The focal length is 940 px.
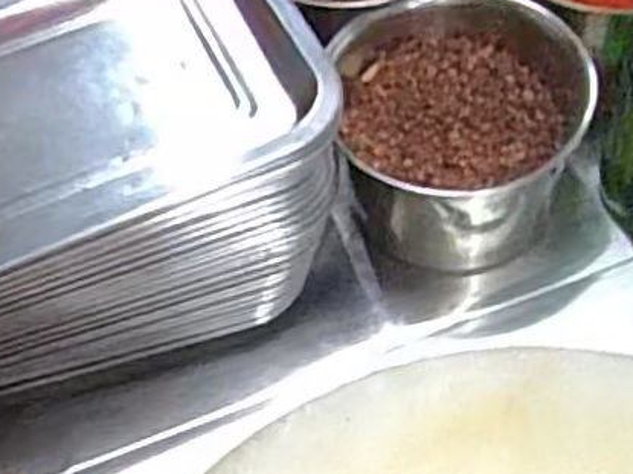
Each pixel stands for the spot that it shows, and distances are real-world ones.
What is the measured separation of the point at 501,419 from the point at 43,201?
0.259 meters

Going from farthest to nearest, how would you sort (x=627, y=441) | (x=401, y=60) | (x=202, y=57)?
1. (x=401, y=60)
2. (x=202, y=57)
3. (x=627, y=441)

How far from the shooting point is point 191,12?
551 millimetres

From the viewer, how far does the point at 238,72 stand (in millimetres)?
519

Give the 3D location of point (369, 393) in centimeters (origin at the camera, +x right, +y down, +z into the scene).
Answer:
(2.8, 8.1, 48.5)

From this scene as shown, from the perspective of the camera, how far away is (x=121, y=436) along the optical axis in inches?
22.44

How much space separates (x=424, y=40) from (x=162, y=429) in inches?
11.35

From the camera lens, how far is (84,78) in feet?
1.725

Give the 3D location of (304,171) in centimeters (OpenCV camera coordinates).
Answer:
(-0.6, -3.3, 47.6)

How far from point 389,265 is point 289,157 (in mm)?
139

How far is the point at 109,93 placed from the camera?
0.519 meters

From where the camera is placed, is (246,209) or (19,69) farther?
(19,69)

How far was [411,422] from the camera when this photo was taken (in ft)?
1.575

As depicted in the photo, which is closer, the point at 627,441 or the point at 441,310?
the point at 627,441

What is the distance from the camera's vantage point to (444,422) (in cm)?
47.9

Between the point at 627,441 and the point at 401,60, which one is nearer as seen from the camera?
the point at 627,441

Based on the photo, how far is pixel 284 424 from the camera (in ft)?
1.576

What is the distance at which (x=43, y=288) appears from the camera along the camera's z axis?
1.542 feet

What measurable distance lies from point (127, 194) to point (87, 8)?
15.0cm

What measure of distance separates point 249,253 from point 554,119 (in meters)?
0.202

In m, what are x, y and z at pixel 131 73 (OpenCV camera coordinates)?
(-0.103, -0.091, 0.526)

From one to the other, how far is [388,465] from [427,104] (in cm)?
22.4

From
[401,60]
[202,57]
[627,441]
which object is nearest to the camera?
[627,441]
